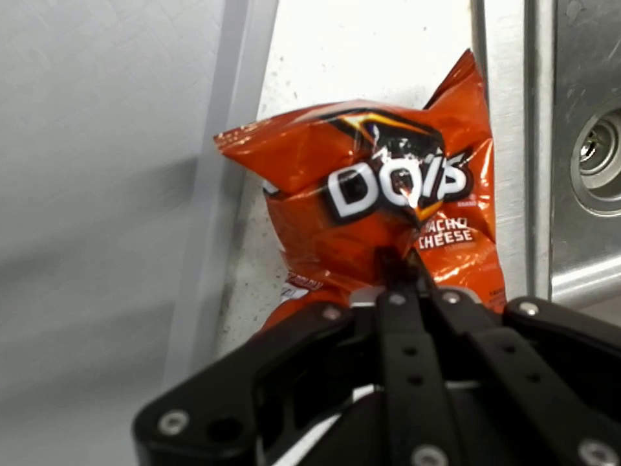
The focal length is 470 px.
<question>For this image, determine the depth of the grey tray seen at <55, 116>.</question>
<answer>19.7 cm.</answer>
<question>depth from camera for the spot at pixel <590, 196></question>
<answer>46.3 cm.</answer>
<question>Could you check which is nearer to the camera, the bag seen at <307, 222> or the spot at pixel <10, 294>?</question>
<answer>The bag seen at <307, 222>.</answer>
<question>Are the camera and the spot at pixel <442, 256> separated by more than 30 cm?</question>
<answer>No.</answer>
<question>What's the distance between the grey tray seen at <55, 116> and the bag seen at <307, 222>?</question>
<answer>12.4 cm.</answer>
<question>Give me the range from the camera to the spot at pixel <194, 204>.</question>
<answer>22.3 cm.</answer>
